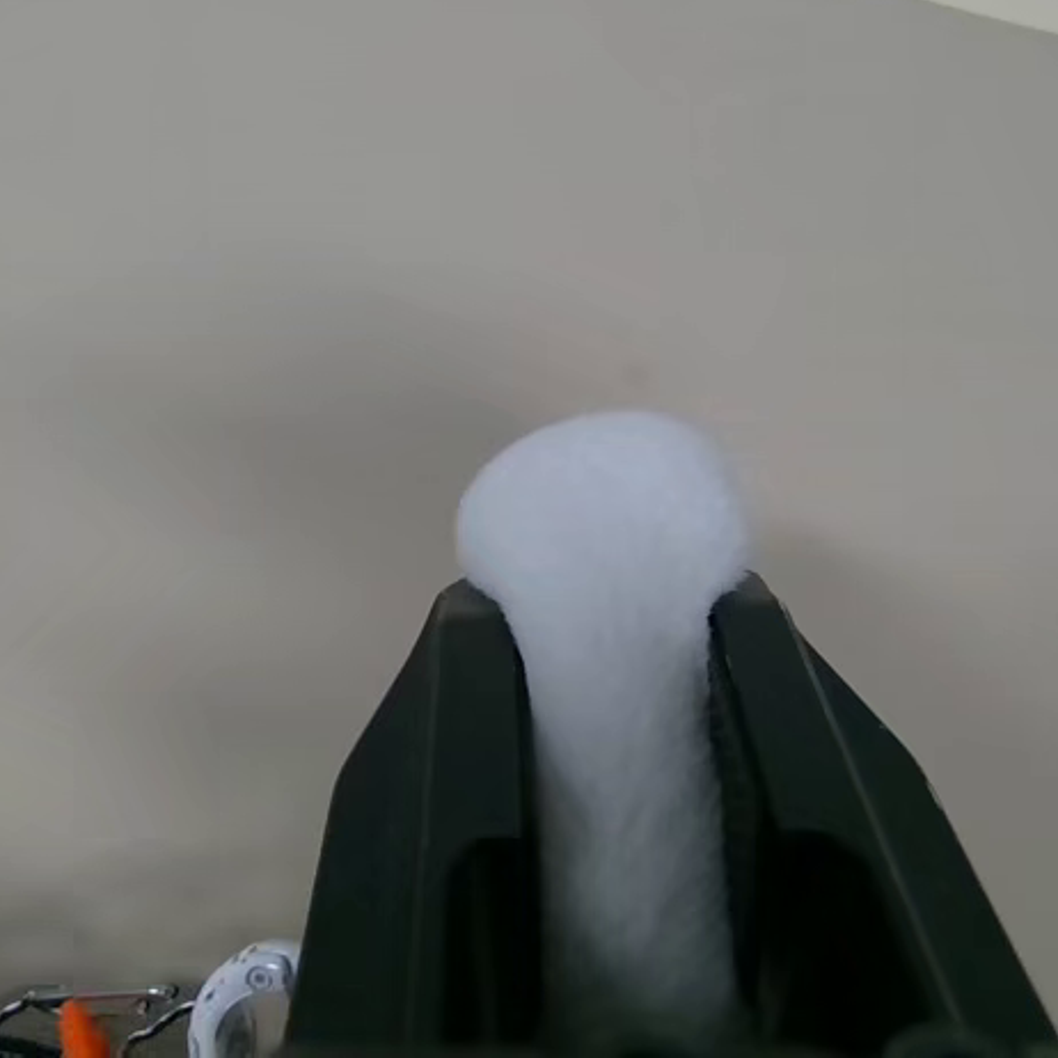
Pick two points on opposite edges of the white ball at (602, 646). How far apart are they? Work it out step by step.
Physical span ≈ 5.1 cm
Opposite edges: (602, 413), (602, 1004)
Span in pixels = 1004 - 413 = 591 px
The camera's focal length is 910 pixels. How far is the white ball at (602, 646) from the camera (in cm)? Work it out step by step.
Depth = focal length × physical span / span in pixels = 910 × 5.1 / 591 = 7.9 cm
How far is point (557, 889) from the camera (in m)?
0.065
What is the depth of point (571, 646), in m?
0.072
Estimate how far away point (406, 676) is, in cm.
7.4
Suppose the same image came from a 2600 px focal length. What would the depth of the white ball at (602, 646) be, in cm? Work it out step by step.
Depth = focal length × physical span / span in pixels = 2600 × 5.1 / 591 = 22.4 cm
